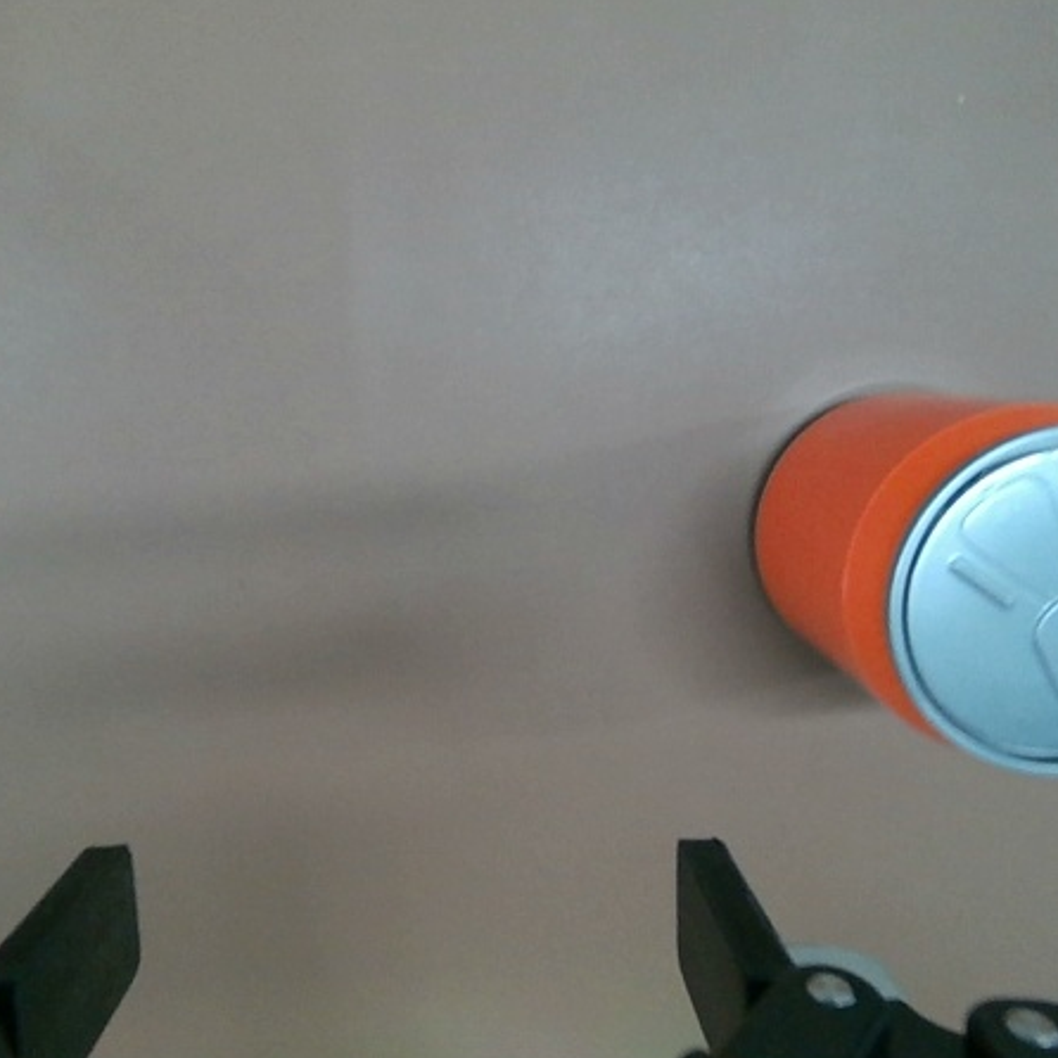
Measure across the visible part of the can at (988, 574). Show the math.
True size ≈ 17.2 cm
Edge pixels: (988, 402), (988, 760)
Apparent size = 760 - 402 = 358 px
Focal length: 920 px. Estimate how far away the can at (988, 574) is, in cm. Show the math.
Distance from the camera = focal length * true size / apparent size = 920 * 17.2 / 358 = 44.2 cm
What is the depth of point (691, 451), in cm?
61.2
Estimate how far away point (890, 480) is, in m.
0.447
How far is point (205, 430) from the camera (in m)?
0.625
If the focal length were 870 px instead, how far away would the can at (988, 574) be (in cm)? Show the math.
Distance from the camera = focal length * true size / apparent size = 870 * 17.2 / 358 = 41.8 cm
